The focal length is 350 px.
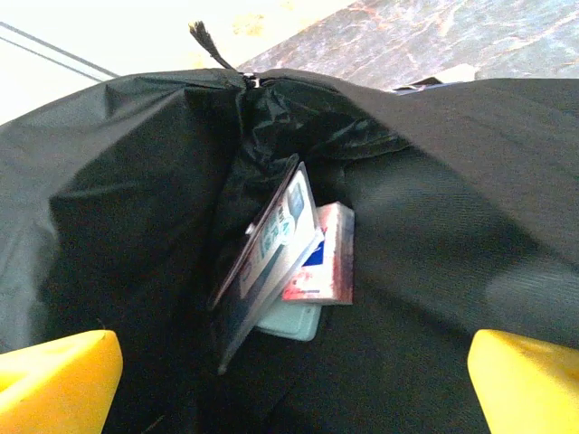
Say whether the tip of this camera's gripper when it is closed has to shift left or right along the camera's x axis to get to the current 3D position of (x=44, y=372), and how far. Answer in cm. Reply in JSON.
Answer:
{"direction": "left", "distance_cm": 4.9}

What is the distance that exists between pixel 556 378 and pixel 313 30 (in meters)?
0.480

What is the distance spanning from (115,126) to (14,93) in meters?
0.489

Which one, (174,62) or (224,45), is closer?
(224,45)

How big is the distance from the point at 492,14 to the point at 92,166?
1.127 feet

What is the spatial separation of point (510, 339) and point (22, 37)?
2.332ft

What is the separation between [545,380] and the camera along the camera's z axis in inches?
2.63

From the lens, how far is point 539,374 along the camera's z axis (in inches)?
2.70

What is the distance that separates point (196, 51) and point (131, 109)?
0.413 m

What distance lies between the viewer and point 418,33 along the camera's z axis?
0.356 metres

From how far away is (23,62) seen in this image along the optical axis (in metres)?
0.549

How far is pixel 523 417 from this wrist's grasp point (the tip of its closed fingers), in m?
0.052

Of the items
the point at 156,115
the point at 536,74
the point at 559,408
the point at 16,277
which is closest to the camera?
the point at 559,408

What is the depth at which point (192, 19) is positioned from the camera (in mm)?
498

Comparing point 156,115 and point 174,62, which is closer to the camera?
point 156,115

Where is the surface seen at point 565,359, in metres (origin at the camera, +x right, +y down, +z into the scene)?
(0.057, 0.030, 0.073)

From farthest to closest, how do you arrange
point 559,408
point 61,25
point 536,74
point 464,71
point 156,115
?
point 61,25 > point 464,71 > point 536,74 > point 156,115 > point 559,408

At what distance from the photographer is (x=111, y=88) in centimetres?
20.8

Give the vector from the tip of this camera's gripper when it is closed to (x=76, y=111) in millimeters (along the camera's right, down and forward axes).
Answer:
(-125, -94, 109)

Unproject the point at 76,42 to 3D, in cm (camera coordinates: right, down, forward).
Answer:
(-35.0, -27.8, 56.5)

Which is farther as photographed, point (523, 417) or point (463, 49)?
point (463, 49)

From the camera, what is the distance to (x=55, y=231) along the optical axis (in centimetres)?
16.9

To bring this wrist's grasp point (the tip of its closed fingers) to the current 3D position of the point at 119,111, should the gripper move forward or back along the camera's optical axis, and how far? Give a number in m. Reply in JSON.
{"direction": "forward", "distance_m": 0.114}

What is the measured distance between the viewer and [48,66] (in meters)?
0.570

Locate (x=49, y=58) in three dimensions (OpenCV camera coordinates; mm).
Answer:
(-392, -251, 563)

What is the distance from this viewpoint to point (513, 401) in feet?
0.251

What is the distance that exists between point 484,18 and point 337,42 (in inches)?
6.54
